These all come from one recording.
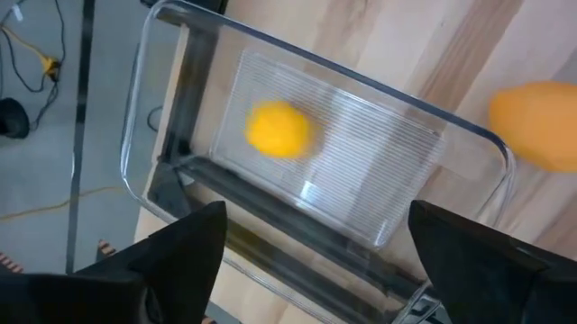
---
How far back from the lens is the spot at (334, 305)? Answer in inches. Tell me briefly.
Maybe 10.7 in.
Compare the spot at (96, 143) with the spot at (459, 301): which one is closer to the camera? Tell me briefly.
The spot at (459, 301), by the look of it.
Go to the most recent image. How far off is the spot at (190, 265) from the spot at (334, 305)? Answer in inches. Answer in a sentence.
That's roughly 9.1 in.
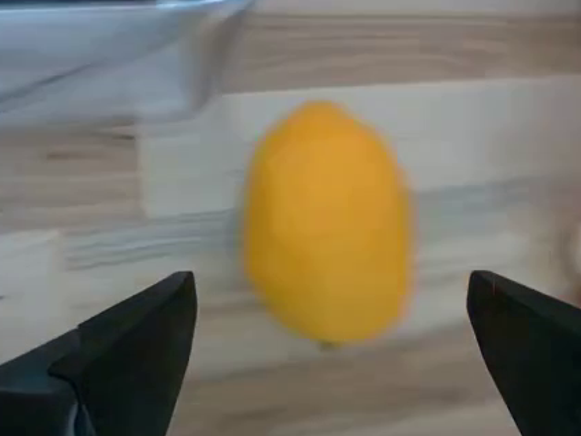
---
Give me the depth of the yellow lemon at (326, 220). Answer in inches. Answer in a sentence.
It's roughly 4.9 in from the lens.
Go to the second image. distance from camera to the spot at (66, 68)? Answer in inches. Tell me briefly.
Estimated at 6.0 in.
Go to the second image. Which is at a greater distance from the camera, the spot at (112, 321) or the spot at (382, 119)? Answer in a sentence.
The spot at (382, 119) is more distant.
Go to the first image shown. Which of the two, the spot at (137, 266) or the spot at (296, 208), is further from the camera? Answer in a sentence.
The spot at (296, 208) sits farther back.
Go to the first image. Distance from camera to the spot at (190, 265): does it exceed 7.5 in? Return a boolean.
false
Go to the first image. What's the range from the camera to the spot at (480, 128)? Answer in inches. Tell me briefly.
5.6 in.
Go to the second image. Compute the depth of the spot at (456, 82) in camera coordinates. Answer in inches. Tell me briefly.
Approximately 7.1 in.
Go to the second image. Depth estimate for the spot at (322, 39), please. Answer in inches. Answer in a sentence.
It's 6.8 in away.
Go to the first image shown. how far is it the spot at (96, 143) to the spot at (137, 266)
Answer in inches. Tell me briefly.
Close to 75.0 in.
